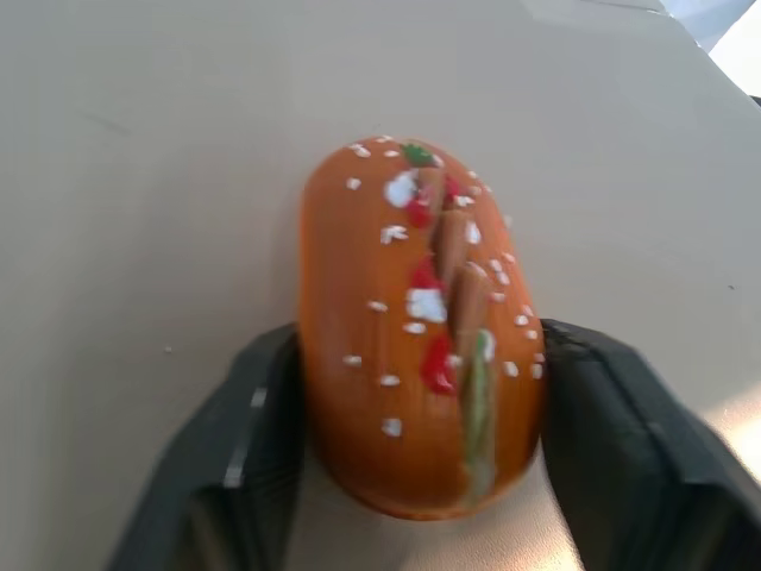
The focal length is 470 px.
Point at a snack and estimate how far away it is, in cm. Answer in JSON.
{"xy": [421, 327], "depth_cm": 7.3}
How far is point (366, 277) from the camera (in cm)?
7.7
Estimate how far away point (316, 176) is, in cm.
9.8
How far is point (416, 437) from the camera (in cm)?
7.0
